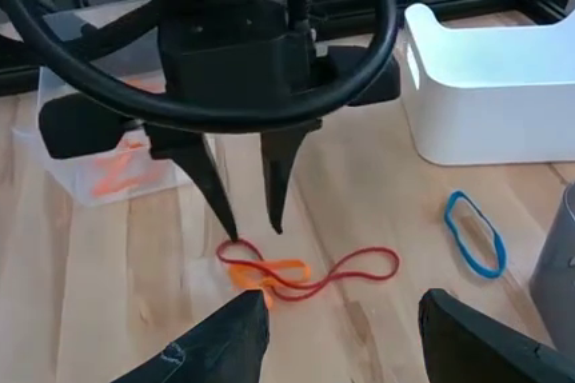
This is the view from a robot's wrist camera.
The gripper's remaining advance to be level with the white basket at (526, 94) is 23.3 cm.
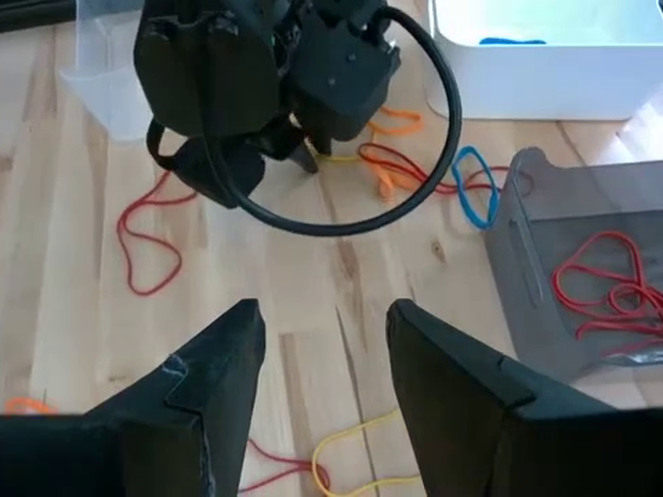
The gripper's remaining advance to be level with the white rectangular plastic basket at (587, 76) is 27.0 cm.
